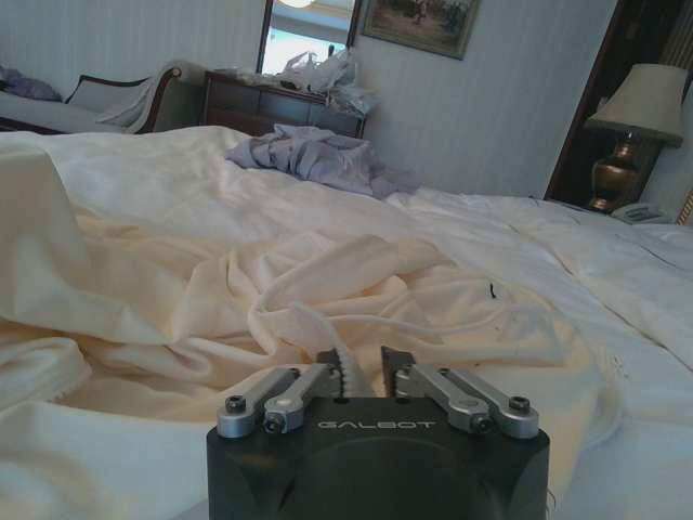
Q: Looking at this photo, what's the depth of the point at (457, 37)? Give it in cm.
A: 317.8 cm
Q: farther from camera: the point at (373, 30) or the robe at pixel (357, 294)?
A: The point at (373, 30)
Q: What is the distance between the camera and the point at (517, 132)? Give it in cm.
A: 334.5 cm
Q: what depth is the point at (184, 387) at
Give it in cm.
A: 26.3 cm
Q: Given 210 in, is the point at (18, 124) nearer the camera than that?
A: Yes
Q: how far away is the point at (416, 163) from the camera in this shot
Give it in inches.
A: 137.0 in
